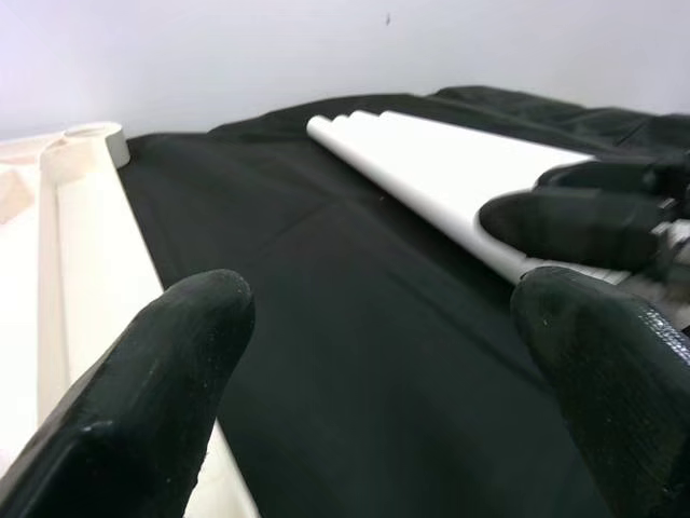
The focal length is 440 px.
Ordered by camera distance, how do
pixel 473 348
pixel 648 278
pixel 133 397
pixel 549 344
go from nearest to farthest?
pixel 133 397 < pixel 549 344 < pixel 648 278 < pixel 473 348

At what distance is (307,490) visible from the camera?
0.158 m

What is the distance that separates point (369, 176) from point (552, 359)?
1.058 feet

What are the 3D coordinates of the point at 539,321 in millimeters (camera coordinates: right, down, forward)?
(39, 13, 90)

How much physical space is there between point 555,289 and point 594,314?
12mm

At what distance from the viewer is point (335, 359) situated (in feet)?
0.709

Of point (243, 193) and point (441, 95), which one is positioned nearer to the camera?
point (243, 193)

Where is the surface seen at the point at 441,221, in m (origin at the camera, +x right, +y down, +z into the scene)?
(0.062, -0.025, 0.303)

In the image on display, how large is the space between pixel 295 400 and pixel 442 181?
0.709 feet

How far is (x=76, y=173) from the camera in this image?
0.389m

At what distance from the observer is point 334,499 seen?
0.154m

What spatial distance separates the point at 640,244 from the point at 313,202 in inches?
9.81

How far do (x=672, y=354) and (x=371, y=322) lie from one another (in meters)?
0.181

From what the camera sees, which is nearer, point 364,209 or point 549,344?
point 549,344

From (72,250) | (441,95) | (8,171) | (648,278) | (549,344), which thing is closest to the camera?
(549,344)

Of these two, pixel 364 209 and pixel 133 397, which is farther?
pixel 364 209

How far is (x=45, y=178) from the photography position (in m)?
0.360

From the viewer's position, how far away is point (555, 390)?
8.6 cm

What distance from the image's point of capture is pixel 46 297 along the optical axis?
23.0cm

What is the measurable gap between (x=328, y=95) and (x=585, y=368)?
62.2 centimetres

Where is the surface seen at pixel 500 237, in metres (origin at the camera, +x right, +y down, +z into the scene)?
(0.069, -0.009, 0.202)

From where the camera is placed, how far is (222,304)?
0.083 meters

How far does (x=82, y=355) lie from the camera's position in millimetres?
211
